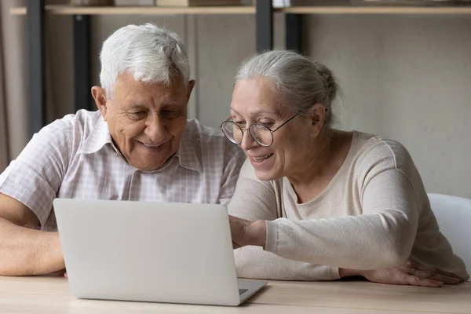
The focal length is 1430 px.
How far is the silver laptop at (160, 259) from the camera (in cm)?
268.8
